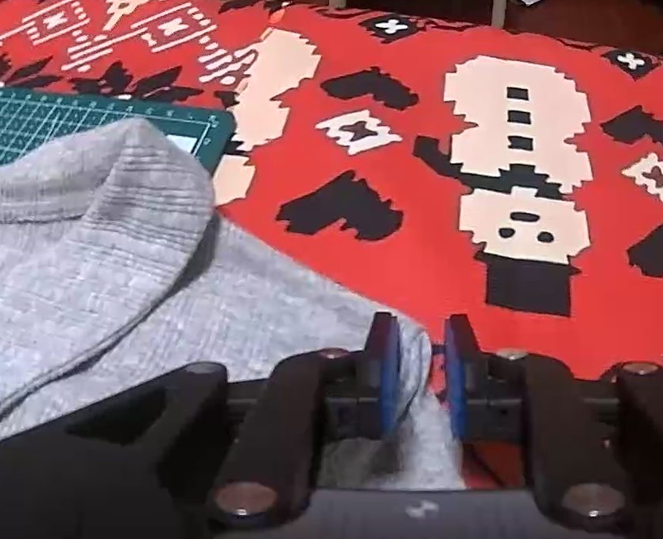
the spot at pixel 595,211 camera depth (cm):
20.9
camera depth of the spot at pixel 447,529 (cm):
5.6
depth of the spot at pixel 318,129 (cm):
23.6
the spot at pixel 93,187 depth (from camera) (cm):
18.0
